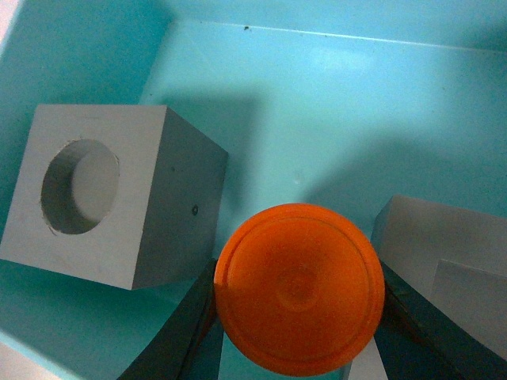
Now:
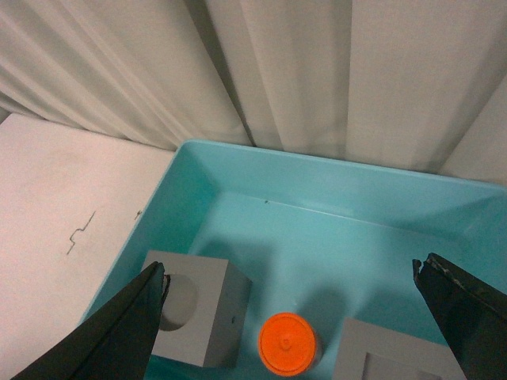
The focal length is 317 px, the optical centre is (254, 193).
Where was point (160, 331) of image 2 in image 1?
[62, 235]
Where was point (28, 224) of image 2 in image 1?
out of view
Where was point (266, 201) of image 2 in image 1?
[246, 27]
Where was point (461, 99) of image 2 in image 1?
out of view
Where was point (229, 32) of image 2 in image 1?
out of view
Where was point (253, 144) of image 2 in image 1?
out of view
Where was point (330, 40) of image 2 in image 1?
out of view
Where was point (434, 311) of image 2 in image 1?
on the gripper
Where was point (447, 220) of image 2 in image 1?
out of view
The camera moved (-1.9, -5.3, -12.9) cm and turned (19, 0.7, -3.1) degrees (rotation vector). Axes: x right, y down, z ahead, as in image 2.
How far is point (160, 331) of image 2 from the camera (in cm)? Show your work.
Match in image 1: (62, 235)
Lens distortion: small
Without the rotation = (62, 235) rotated by (-19, -0.7, 3.1) degrees = (31, 340)
Shift in x = 31 − 160 = -129 px
Pixels from centre = 31 − 254 = -223 px
Depth = (focal length × move right − pixels from centre × move ahead) ÷ shift = (317 × (-1.9) − (-223) × (-12.9)) ÷ (-129) = (-602.3 − 2876.7) ÷ (-129) = -3479 ÷ (-129) = 27.0 cm
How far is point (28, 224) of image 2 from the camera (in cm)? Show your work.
Match in image 1: out of view, so can't triangulate
Depth by eye ≈ 49.8 cm
